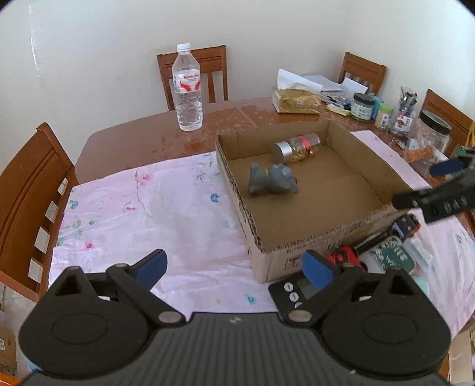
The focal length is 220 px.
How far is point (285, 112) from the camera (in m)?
0.590
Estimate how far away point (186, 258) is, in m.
0.271
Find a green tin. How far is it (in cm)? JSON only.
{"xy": [391, 252], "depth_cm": 21.7}
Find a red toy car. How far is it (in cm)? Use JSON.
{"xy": [344, 256], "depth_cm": 21.5}
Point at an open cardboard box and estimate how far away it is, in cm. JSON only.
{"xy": [243, 207], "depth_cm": 23.2}
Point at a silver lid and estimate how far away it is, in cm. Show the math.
Location: (283, 152)
Edge pixels: (271, 152), (292, 151)
Span in pixels = sqrt((292 - 271)^2 + (152 - 151)^2) = 21 px
Physical span ≈ 3.6 cm
Distance = focal length * physical span / span in pixels = 220 * 3.6 / 21 = 37.7 cm
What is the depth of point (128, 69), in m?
0.945
